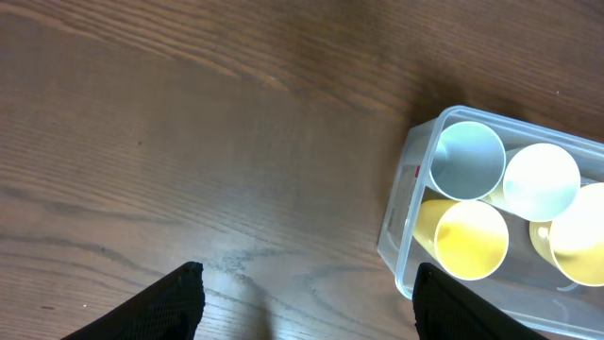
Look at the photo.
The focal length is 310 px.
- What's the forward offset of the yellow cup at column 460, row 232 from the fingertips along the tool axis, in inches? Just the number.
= 7.5
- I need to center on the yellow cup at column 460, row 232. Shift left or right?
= right
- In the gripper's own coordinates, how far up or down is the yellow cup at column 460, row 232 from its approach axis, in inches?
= down by 5.1
